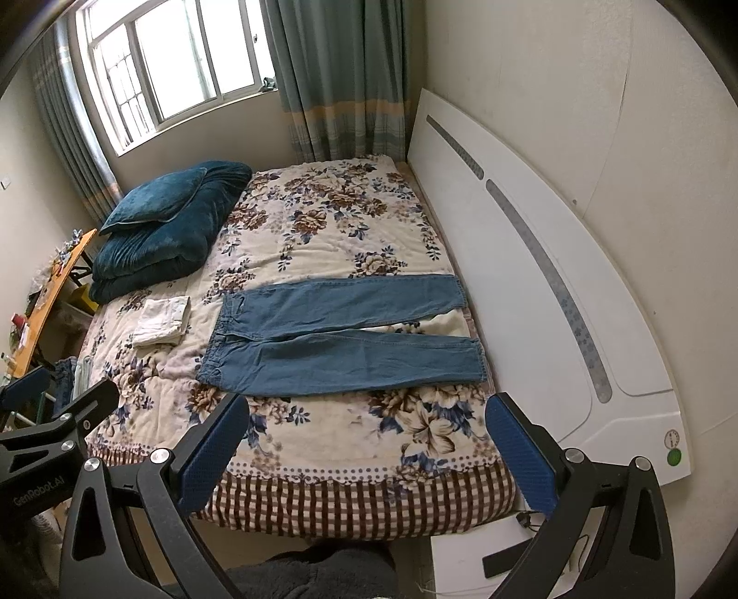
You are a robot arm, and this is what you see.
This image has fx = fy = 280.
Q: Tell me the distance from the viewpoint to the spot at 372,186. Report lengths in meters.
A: 1.402 m
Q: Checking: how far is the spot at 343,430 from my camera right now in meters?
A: 0.750 m
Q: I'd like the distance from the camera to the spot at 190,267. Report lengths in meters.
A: 1.077 m
